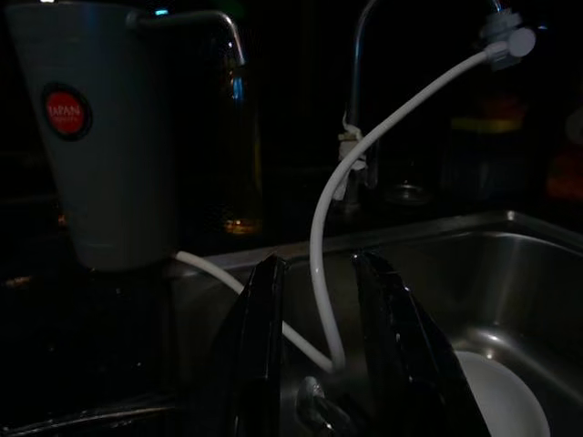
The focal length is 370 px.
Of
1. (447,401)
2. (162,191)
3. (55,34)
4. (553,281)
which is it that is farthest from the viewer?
(553,281)

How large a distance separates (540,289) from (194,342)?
0.46m

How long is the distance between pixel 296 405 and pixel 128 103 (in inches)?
16.05

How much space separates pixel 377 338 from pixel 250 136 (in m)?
0.37

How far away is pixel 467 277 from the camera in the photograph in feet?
1.77

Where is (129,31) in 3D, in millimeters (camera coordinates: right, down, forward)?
(-133, -152, 302)

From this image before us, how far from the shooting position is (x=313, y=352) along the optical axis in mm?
379

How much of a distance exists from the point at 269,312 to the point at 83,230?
1.115ft

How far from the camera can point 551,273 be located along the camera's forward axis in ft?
1.64

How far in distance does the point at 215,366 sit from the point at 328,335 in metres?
0.25

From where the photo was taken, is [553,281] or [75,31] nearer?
[75,31]

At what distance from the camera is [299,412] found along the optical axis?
474 millimetres

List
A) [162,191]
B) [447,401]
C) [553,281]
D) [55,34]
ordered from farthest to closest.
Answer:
[553,281]
[162,191]
[55,34]
[447,401]

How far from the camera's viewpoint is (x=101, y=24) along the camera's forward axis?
29.1 cm

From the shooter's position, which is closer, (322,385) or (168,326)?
(168,326)

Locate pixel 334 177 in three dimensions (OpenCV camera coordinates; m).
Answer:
(0.040, -0.039, 0.358)

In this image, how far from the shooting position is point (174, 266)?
1.360 feet

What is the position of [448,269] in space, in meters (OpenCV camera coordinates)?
(0.222, 0.074, 0.529)

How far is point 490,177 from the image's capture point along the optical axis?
571 mm

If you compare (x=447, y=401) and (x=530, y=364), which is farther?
(x=530, y=364)

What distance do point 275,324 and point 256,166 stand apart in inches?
14.72

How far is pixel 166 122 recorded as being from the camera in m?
0.36

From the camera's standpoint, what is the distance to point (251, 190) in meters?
0.45
